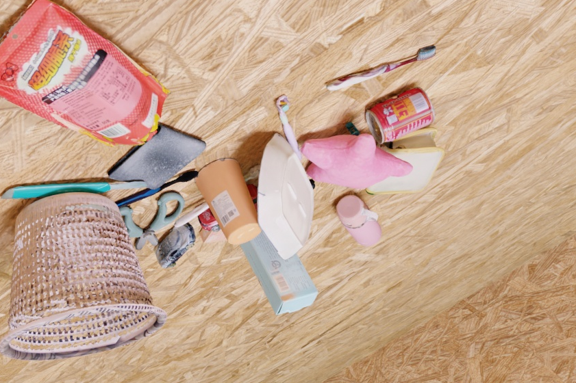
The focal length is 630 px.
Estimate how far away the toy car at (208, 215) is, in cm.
108.4
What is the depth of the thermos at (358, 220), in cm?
135.3
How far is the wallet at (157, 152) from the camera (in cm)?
91.2
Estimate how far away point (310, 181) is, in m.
1.139
